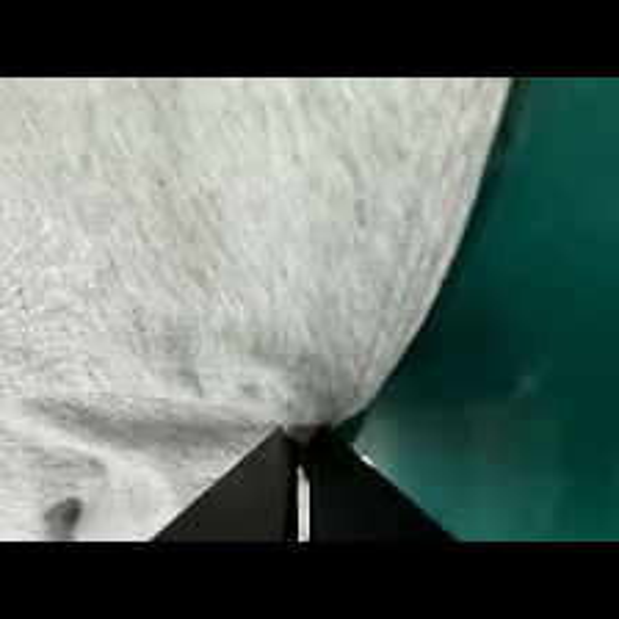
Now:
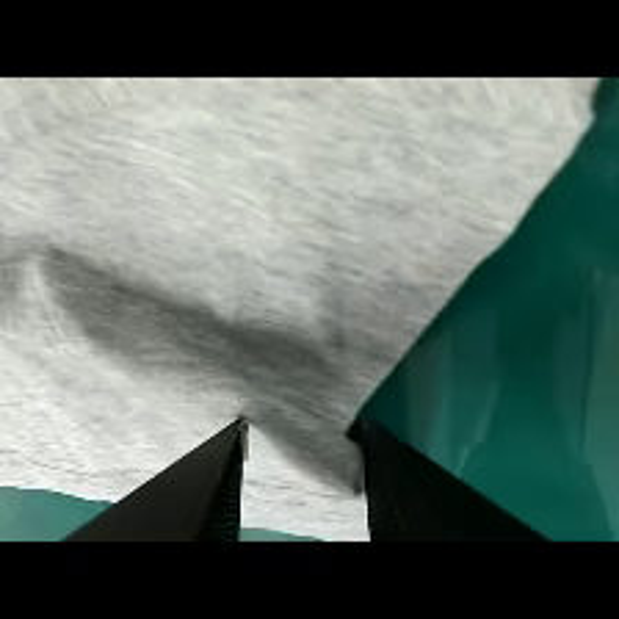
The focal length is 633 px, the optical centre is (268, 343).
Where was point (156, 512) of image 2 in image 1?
on the gripper
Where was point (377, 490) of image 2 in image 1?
on the gripper
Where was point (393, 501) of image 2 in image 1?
on the gripper
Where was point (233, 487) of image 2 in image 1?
on the gripper
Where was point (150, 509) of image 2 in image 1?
on the gripper
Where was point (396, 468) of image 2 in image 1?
on the gripper
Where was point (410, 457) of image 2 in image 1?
on the gripper
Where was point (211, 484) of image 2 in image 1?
on the gripper
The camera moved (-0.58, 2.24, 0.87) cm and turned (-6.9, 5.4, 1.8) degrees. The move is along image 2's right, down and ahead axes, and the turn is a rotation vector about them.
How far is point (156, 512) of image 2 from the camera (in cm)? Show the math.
Match in image 1: it moves with the camera, so can't triangulate
Depth ≈ 11.4 cm
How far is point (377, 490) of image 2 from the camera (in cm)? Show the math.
Match in image 1: it moves with the camera, so can't triangulate
Depth ≈ 14.3 cm
